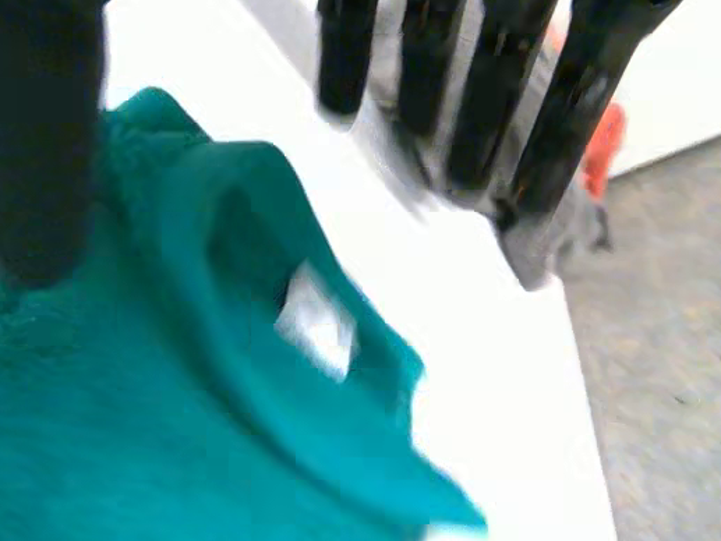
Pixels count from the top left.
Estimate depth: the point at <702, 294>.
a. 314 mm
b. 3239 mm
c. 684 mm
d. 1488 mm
c
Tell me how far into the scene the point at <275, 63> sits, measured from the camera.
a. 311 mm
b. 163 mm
a
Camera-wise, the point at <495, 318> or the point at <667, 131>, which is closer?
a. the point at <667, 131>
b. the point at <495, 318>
b
